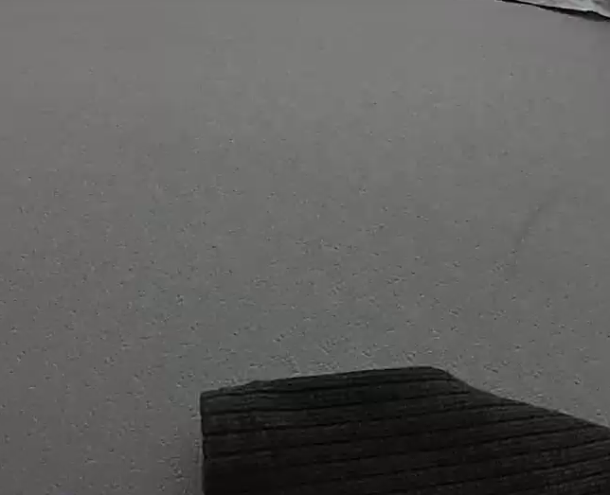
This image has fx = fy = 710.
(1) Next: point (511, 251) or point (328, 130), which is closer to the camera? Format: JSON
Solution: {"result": "point (511, 251)"}
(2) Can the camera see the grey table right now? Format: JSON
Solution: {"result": true}
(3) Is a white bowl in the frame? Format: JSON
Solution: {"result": false}
